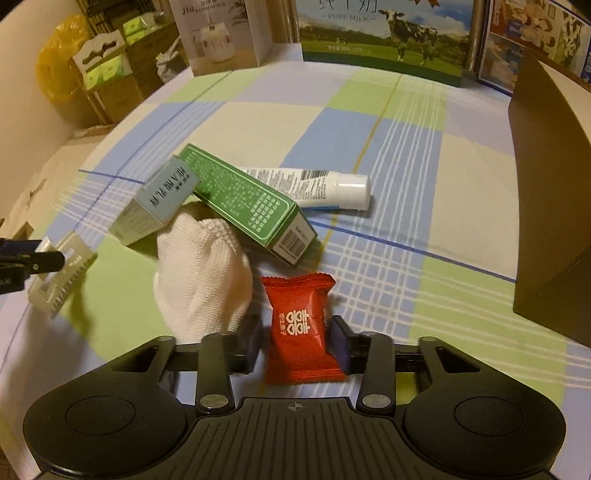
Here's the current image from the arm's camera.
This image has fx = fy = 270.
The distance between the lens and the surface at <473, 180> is 22.1 cm.
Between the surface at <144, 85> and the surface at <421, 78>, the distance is 101.3 cm.
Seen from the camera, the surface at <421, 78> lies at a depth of 33.7 cm.
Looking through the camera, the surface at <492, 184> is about 21.6 cm away.
